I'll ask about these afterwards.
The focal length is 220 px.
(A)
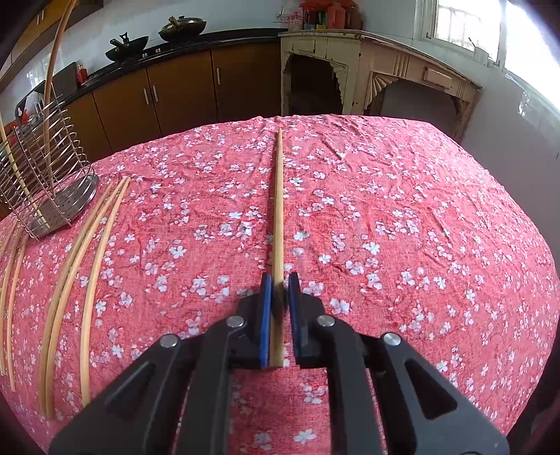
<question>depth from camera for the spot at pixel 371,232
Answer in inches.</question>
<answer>roughly 6.1 inches</answer>
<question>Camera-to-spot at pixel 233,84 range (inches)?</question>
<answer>roughly 39.5 inches</answer>
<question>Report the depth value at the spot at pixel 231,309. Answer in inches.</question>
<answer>roughly 4.5 inches</answer>
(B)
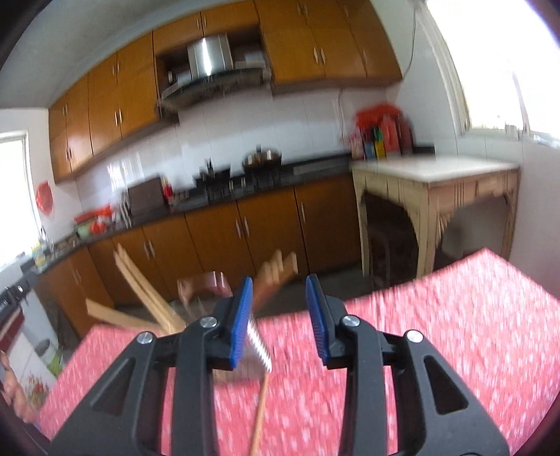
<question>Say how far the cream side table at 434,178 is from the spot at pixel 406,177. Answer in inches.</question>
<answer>roughly 5.0 inches</answer>
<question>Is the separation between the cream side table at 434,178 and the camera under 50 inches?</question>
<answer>yes</answer>
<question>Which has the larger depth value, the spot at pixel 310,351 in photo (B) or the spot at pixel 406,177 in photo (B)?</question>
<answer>the spot at pixel 406,177 in photo (B)</answer>
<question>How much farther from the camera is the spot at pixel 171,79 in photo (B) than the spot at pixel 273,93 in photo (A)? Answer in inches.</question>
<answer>10.2 inches</answer>
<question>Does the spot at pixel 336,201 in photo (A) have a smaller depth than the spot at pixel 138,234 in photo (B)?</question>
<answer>yes</answer>
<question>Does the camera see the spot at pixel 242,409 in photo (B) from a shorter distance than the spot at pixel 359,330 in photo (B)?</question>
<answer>no</answer>
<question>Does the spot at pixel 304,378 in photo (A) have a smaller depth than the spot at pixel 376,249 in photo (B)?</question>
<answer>yes</answer>
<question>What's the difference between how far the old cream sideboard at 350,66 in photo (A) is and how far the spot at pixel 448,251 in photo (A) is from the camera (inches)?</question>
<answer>roughly 12.5 inches</answer>
